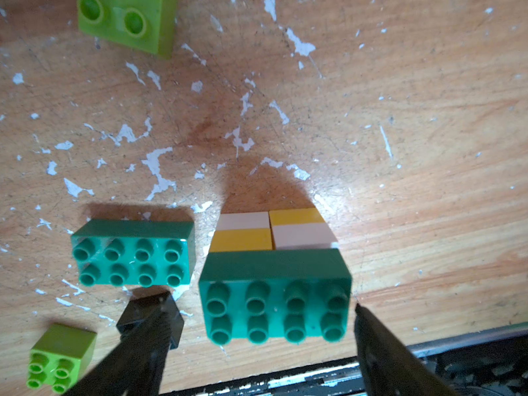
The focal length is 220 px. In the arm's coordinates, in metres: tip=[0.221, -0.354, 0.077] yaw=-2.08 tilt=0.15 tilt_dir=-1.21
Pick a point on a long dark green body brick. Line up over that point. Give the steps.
Long dark green body brick: at (275, 302)
Where the gripper would land: (259, 318)
Error right in the image ≈ 0.007 m
Error up in the image ≈ 0.007 m
Image right, in the arm's axes = (cos(yaw), sin(yaw)) = (cos(-2.08), sin(-2.08)) = (-0.487, -0.873)
Image up, in the arm's axes = (-sin(yaw), cos(yaw)) = (0.873, -0.487)
Move = error right * image right + error up * image up = 0.007 * (-0.487, -0.873) + 0.007 * (0.873, -0.487) = (0.003, -0.010) m
Goal = tip + move = (0.221, -0.354) + (0.003, -0.010) = (0.224, -0.364) m
Distance to move = sqrt(0.003^2 + (-0.010)^2) = 0.010 m
Lined up before the move (within 0.02 m)? 0.010 < 0.02, so yes
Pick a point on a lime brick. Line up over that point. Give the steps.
Lime brick: at (58, 356)
Where the gripper would land: (259, 318)
Error right in the image ≈ -0.136 m
Error up in the image ≈ -0.071 m
Image right, in the arm's axes = (cos(yaw), sin(yaw)) = (cos(-2.08), sin(-2.08)) = (-0.487, -0.873)
Image up, in the arm's axes = (-sin(yaw), cos(yaw)) = (0.873, -0.487)
Move = error right * image right + error up * image up = -0.136 * (-0.487, -0.873) + (-0.071) * (0.873, -0.487) = (0.004, 0.153) m
Goal = tip + move = (0.221, -0.354) + (0.004, 0.153) = (0.225, -0.201) m
Distance to move = sqrt(0.004^2 + 0.153^2) = 0.153 m
Lined up before the move (within 0.02 m)? 0.153 >= 0.02, so no
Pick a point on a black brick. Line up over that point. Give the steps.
Black brick: at (143, 308)
Where the gripper would land: (259, 318)
Error right in the image ≈ -0.075 m
Error up in the image ≈ -0.043 m (measured parallel to the ground, though from here the point appears above the landing spot)
Image right, in the arm's axes = (cos(yaw), sin(yaw)) = (cos(-2.08), sin(-2.08)) = (-0.487, -0.873)
Image up, in the arm's axes = (-sin(yaw), cos(yaw)) = (0.873, -0.487)
Move = error right * image right + error up * image up = -0.075 * (-0.487, -0.873) + (-0.043) * (0.873, -0.487) = (-0.001, 0.086) m
Goal = tip + move = (0.221, -0.354) + (-0.001, 0.086) = (0.220, -0.268) m
Distance to move = sqrt((-0.001)^2 + 0.086^2) = 0.086 m
Lined up before the move (within 0.02 m)? 0.086 >= 0.02, so no
